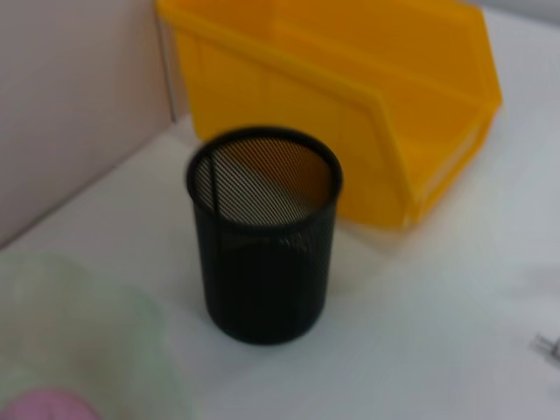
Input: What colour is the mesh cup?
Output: The mesh cup is black.
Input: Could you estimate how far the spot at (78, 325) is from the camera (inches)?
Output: 11.6
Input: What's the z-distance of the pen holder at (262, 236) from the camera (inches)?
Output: 9.9
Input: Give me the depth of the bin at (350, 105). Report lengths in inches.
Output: 12.5
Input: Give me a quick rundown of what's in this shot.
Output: A blurry view of a black mesh cup on a white surface in front of a yellow plastic bin, with a pale green item with some pink at the lower left and a bit of something dark at the right edge.
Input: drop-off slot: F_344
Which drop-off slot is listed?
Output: The drop-off slot is F_344.
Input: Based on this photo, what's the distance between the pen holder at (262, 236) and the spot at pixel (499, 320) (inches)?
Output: 7.0
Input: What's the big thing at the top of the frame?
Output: It's an open-fronted plastic storage bin.
